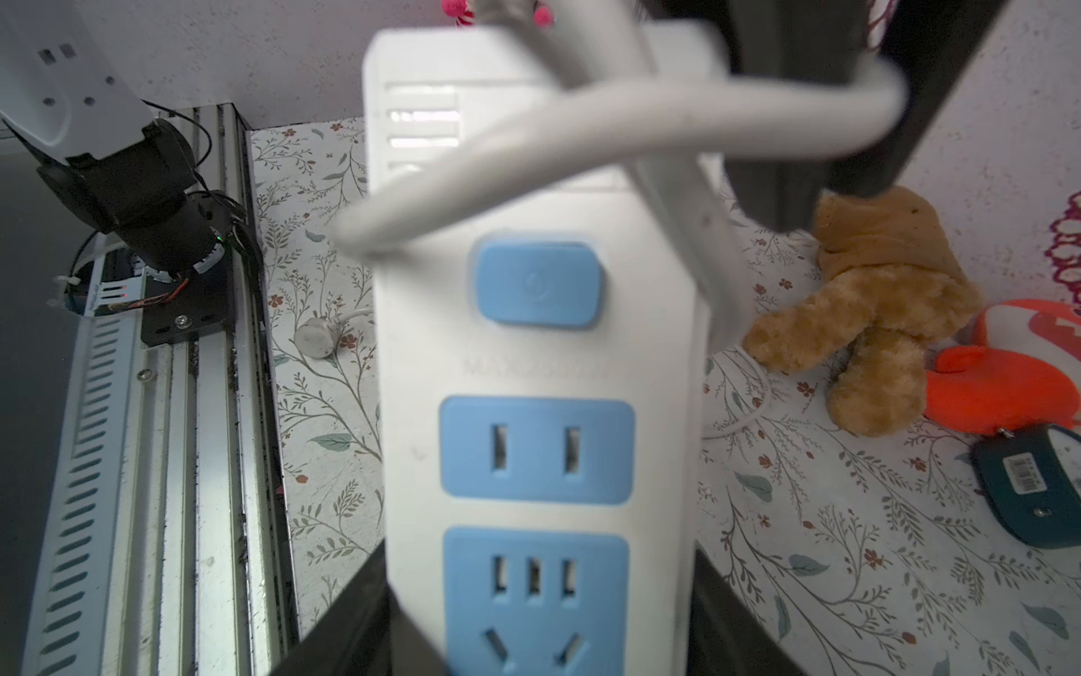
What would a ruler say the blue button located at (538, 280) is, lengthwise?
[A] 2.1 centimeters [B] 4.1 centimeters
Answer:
A
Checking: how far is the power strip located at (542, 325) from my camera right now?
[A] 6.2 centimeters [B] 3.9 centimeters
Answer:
A
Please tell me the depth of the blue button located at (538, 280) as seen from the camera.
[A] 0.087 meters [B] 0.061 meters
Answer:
B
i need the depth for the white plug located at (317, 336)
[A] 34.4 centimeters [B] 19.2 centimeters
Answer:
A
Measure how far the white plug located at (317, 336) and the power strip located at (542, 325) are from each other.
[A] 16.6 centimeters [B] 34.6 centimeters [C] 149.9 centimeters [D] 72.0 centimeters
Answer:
B
